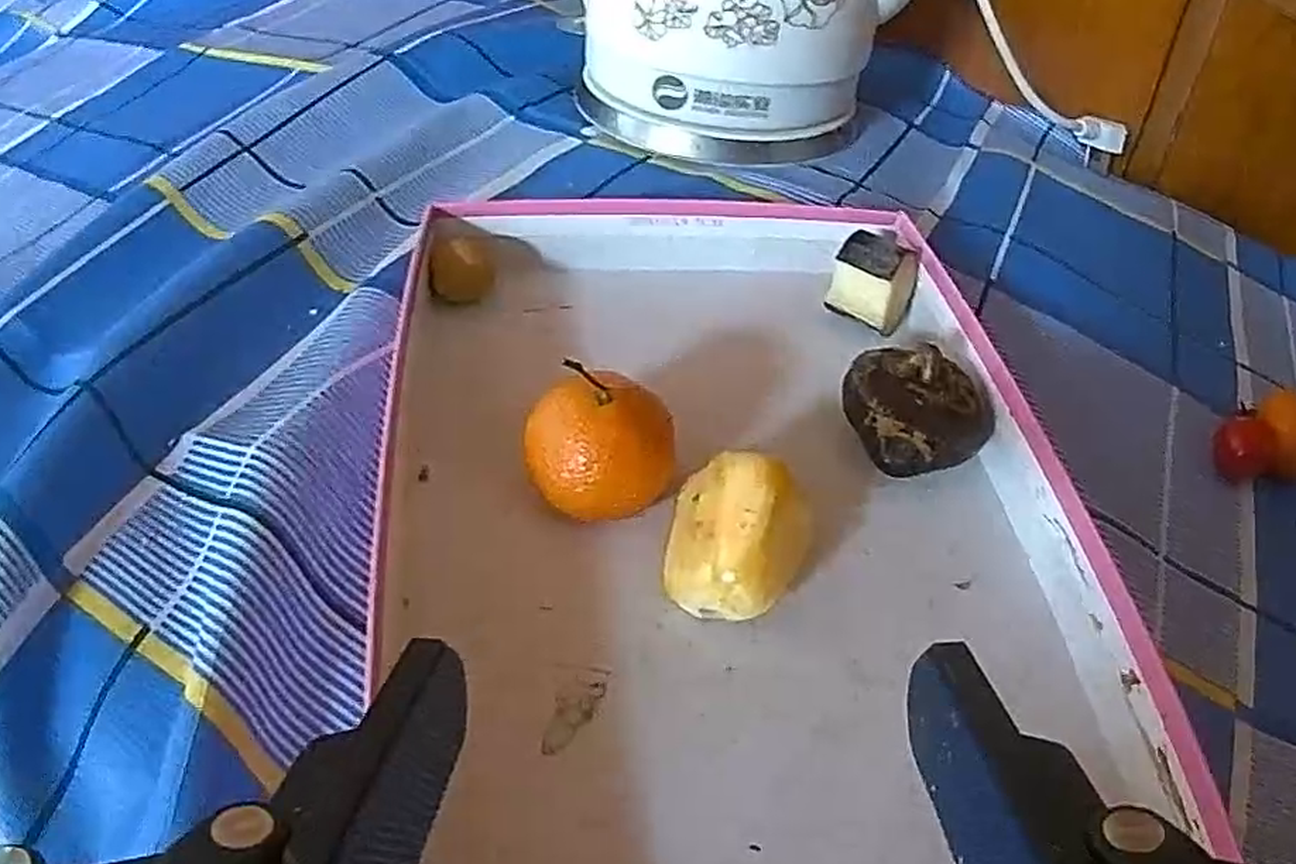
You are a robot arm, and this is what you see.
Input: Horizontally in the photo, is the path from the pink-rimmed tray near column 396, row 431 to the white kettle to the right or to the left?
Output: right
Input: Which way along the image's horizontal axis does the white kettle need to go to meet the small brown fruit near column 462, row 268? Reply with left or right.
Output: left
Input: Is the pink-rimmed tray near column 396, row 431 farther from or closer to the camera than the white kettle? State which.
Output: closer
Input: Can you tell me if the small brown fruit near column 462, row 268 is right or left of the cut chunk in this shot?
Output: left
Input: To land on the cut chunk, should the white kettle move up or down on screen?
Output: down
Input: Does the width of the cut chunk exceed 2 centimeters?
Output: Yes
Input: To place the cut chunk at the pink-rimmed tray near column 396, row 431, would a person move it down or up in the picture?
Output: down
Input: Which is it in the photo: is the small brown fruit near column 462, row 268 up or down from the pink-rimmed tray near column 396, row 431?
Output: up
